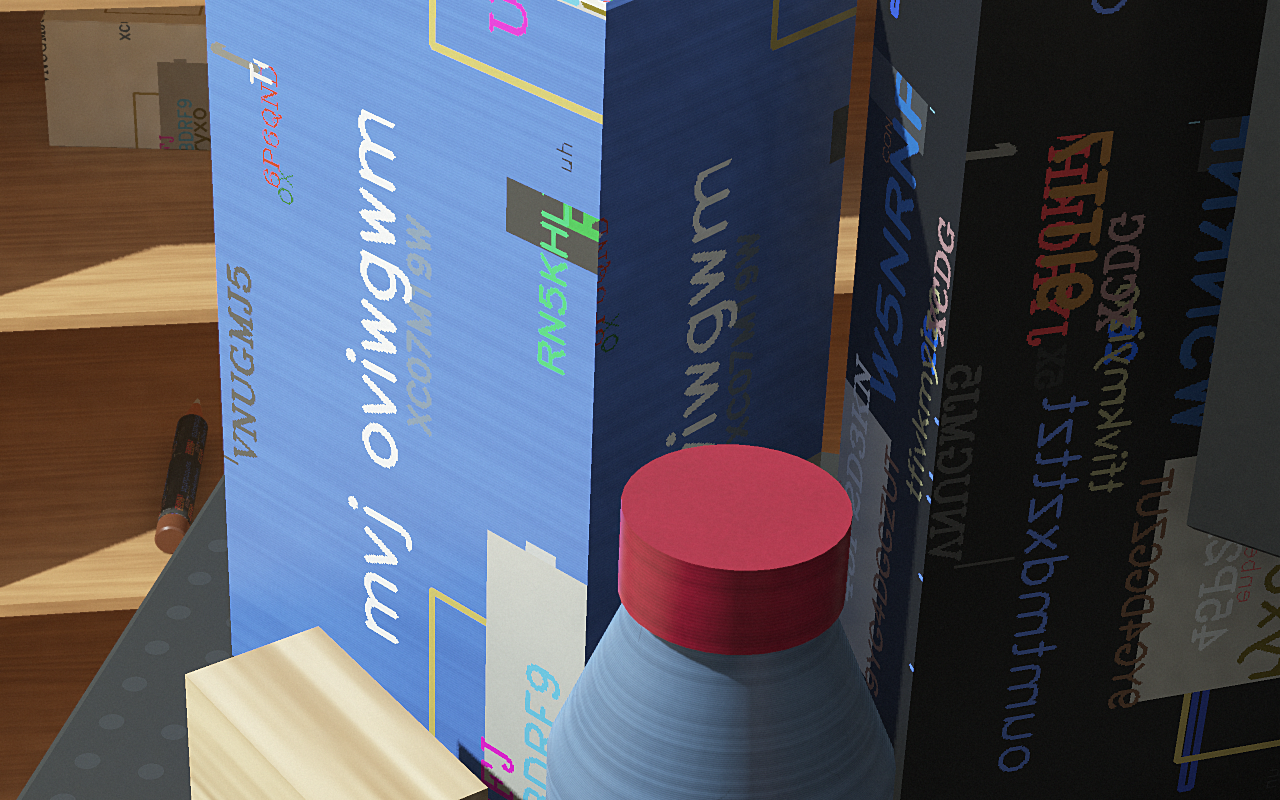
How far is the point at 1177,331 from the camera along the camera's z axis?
483 millimetres

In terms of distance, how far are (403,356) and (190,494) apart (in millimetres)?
1143

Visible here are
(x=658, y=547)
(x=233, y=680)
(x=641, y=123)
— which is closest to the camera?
(x=658, y=547)

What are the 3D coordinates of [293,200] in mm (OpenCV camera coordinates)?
(-59, -34, 512)

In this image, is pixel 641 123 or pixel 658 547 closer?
pixel 658 547

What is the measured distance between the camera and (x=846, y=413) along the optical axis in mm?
517

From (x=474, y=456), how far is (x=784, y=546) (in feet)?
0.431

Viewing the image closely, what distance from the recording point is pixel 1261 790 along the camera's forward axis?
21.36 inches

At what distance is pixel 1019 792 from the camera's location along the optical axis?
0.524 meters

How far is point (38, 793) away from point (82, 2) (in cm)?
90.5

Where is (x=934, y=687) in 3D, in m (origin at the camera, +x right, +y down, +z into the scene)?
(0.050, 0.048, 0.505)

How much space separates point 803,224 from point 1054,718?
96 millimetres

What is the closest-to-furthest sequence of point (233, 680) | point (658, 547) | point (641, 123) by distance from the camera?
point (658, 547) < point (641, 123) < point (233, 680)

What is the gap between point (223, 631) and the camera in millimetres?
587

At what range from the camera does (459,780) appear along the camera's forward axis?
1.594 feet

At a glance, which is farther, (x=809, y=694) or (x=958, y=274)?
(x=958, y=274)

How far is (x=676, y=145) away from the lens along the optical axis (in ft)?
1.532

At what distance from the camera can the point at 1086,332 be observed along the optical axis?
1.565 ft

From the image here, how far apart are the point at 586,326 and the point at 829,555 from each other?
0.330 ft

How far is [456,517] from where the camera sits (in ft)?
1.681

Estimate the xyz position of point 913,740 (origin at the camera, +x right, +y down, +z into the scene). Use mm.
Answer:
(47, 58, 510)

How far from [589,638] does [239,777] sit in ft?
0.206

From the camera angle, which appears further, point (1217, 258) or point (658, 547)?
point (1217, 258)
